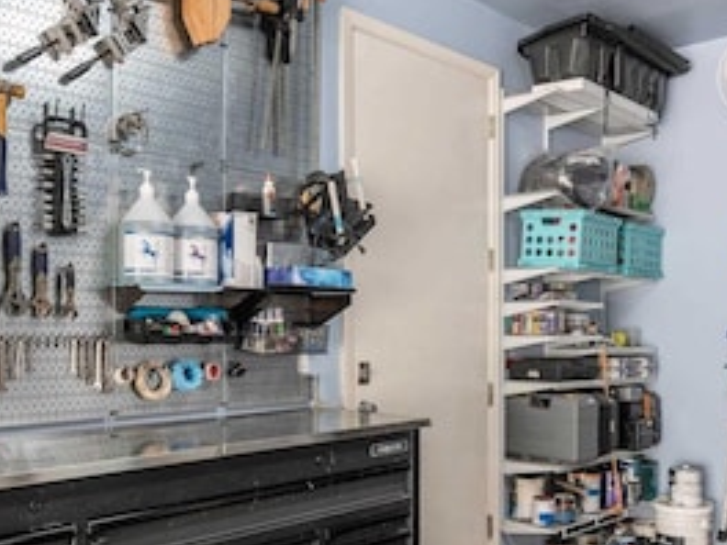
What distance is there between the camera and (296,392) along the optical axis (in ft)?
9.42

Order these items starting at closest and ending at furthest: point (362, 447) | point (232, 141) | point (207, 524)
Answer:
point (207, 524) → point (362, 447) → point (232, 141)

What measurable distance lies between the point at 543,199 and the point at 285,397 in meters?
1.63

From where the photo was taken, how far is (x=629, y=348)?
4045 millimetres

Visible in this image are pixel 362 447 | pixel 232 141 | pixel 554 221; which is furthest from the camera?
pixel 554 221

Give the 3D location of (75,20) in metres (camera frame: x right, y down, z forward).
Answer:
(-0.80, -0.69, 2.40)

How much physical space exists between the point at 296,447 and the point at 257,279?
0.65 metres

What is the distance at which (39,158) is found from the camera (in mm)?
2313

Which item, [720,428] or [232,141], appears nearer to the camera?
[232,141]

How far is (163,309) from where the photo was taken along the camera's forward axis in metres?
2.46

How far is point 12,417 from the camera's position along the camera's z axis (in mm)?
2210

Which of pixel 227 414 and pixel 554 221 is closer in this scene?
pixel 227 414

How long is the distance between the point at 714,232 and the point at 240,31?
2572 millimetres

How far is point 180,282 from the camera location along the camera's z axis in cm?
240

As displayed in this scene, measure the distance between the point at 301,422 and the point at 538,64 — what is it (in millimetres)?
2195

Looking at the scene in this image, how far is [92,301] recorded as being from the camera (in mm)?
2383

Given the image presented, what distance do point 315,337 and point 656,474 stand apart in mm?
2257

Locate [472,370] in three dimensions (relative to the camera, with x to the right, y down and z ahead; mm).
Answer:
(492, 445, 3602)

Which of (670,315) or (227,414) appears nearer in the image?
(227,414)

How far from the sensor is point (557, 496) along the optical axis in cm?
361

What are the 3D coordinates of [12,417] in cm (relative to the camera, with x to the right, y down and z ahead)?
(-93, 39, 221)

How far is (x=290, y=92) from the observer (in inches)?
116

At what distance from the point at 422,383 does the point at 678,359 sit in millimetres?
1578
